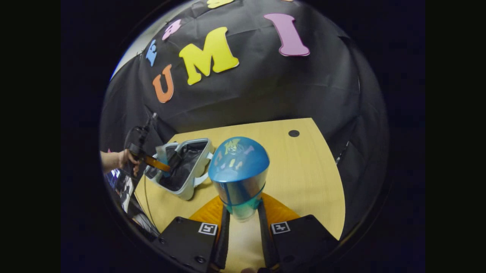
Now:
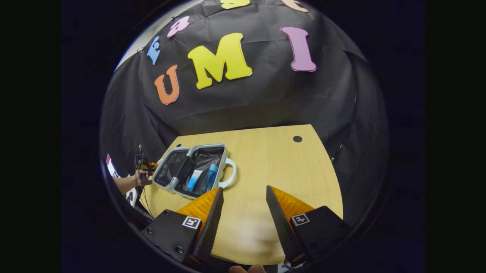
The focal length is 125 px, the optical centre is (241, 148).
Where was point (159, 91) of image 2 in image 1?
[156, 90]
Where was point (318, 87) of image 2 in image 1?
[315, 74]
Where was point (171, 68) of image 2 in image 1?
[166, 68]
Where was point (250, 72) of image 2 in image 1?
[236, 63]
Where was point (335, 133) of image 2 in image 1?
[340, 128]
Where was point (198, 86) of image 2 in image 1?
[189, 82]
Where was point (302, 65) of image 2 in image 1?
[292, 50]
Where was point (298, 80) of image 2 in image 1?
[290, 67]
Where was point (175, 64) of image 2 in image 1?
[170, 63]
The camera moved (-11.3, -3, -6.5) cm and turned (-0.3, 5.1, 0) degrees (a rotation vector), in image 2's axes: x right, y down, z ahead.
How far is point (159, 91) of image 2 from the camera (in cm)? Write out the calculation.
Match in image 1: (156, 90)
Lens distortion: too large to triangulate
Estimated depth ~ 73.6 cm
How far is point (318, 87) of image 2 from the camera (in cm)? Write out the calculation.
Match in image 1: (315, 74)
Lens distortion: too large to triangulate
Estimated depth ~ 54.9 cm
